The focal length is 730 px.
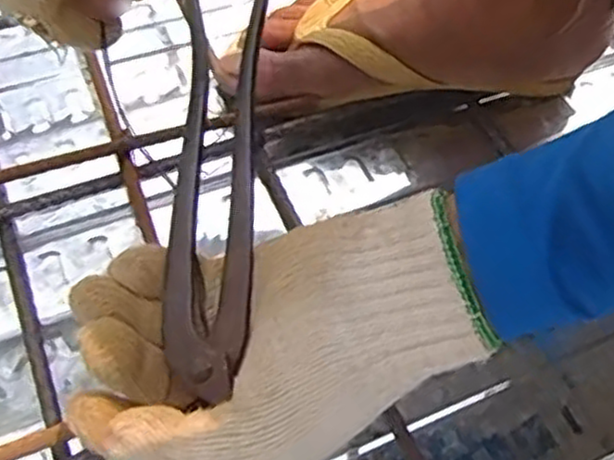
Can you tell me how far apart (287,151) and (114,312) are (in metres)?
0.19

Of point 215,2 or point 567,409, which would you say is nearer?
point 567,409

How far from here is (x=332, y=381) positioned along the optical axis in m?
0.25

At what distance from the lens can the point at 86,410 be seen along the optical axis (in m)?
0.31

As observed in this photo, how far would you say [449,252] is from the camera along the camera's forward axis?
0.839 feet

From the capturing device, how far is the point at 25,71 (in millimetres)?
548

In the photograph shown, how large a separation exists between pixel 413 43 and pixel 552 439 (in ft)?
0.80

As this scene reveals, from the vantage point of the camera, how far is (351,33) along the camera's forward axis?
0.43m

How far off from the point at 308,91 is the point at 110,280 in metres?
0.20

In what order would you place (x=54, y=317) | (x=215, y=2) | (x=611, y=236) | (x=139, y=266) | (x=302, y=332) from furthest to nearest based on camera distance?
(x=215, y=2) → (x=54, y=317) → (x=139, y=266) → (x=302, y=332) → (x=611, y=236)

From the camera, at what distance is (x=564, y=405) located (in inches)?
17.17

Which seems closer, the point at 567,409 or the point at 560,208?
the point at 560,208

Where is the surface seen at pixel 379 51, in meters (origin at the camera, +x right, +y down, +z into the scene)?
(0.043, -0.106, 0.428)

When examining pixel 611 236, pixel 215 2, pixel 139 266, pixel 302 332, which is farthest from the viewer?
pixel 215 2

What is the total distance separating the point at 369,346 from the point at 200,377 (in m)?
0.08

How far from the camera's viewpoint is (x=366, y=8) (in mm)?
441

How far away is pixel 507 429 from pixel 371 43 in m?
0.24

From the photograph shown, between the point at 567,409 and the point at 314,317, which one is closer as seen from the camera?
the point at 314,317

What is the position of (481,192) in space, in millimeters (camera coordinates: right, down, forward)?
(64, -14, 266)

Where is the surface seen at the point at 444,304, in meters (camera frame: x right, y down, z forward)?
(0.047, 0.026, 0.252)

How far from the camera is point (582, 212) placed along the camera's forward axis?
23.9cm

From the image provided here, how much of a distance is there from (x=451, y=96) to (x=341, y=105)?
0.08 metres

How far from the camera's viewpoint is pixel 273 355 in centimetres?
26.1
